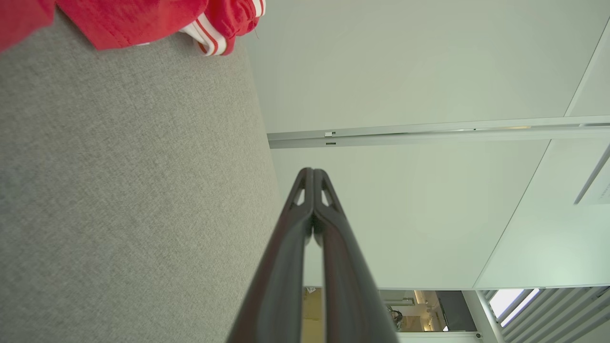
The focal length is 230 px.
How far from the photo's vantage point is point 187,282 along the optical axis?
173mm

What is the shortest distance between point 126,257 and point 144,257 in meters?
0.01

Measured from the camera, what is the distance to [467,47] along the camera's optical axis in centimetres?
57.5

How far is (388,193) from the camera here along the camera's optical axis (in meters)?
0.89

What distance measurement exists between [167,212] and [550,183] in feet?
3.84

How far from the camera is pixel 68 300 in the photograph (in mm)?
101

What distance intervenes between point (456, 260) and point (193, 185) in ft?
4.20

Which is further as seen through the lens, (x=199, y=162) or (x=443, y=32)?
(x=443, y=32)

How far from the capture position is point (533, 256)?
1002 millimetres

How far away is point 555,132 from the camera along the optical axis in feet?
2.25

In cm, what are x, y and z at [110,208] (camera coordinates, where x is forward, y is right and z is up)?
(11.8, -10.0, -2.3)

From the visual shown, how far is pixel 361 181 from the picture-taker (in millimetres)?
873

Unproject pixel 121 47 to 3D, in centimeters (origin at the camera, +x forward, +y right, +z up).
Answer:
(12.0, -9.7, 6.3)

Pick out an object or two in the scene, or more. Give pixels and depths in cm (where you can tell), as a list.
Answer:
- pale wall (405, 61): 61.2 cm
- garment (133, 19)

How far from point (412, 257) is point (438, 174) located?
1.614ft

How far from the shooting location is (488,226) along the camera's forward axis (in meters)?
0.93

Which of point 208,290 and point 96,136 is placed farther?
point 208,290

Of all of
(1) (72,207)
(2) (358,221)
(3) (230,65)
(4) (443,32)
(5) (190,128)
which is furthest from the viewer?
(2) (358,221)
